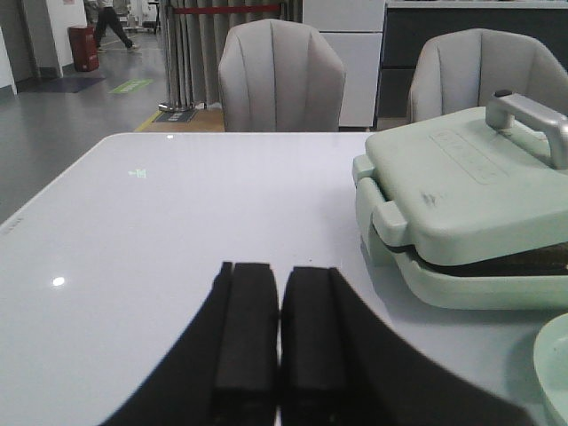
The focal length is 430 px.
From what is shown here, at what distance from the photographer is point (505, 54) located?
1309 mm

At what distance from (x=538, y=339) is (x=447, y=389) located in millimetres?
327

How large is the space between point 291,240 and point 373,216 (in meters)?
0.131

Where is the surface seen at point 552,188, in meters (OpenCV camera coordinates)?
(0.213, -0.004, 0.350)

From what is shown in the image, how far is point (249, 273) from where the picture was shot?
107 millimetres

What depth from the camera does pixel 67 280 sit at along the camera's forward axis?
444 millimetres

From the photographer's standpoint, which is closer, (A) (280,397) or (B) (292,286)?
(A) (280,397)

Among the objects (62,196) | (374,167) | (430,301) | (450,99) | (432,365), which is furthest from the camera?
(450,99)

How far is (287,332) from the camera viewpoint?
9.1cm

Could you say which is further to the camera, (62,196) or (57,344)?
(62,196)

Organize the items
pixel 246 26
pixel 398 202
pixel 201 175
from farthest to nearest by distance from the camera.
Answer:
pixel 246 26 → pixel 201 175 → pixel 398 202

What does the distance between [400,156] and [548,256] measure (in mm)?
171

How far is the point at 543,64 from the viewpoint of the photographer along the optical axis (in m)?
1.262

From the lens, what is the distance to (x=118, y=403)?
0.314 metres

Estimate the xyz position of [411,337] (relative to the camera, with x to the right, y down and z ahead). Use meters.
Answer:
(0.107, 0.122, 0.369)

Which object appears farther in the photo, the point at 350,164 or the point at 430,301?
the point at 350,164

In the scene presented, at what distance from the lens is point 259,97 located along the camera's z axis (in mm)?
1695

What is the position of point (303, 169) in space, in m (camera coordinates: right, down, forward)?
(0.030, -0.039, 0.723)

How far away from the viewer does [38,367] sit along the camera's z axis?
0.342 meters

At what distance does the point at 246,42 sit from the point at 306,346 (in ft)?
5.470

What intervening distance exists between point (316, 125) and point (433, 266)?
142.2 cm

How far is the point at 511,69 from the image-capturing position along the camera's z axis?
4.279 feet

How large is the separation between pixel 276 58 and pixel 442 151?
1346 mm
